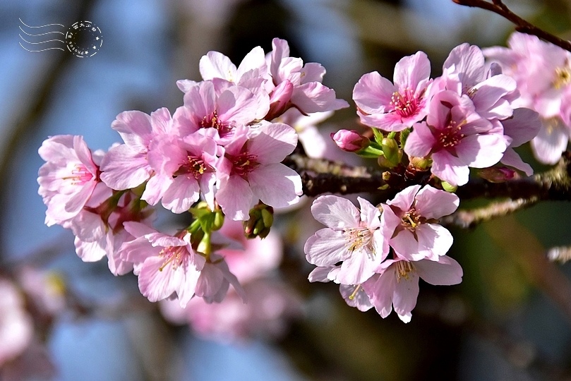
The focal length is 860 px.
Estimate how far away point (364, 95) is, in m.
0.303
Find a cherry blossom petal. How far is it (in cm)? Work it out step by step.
Pixel: (276, 185)
Edge pixels: (249, 176), (301, 193)
Span in the image = sqrt((301 - 249)^2 + (193 - 176)^2) = 55 px
Physical span ≈ 1.9 cm
Depth = focal length * physical span / span in the image = 860 * 1.9 / 55 = 29.7 cm
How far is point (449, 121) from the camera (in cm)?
29.5
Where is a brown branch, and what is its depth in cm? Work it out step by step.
Pixel: (486, 212)
Edge pixels: (441, 224), (538, 200)
Span in the image = sqrt((538 - 441)^2 + (224 - 200)^2) = 100 px
Physical span ≈ 4.2 cm
Depth = focal length * physical span / span in the image = 860 * 4.2 / 100 = 36.1 cm
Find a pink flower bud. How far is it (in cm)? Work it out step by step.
Pixel: (279, 99)
Edge pixels: (269, 120), (289, 81)
Span in the image = sqrt((289 - 269)^2 + (120 - 81)^2) = 44 px
Physical span ≈ 1.5 cm
Depth = focal length * physical span / span in the image = 860 * 1.5 / 44 = 29.3 cm
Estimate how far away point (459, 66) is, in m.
0.302
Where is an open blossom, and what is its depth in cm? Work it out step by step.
Pixel: (457, 138)
Edge pixels: (416, 124), (502, 155)
Span in the image = sqrt((502 - 416)^2 + (155 - 124)^2) = 91 px
Physical span ≈ 3.1 cm
Depth = focal length * physical span / span in the image = 860 * 3.1 / 91 = 29.3 cm
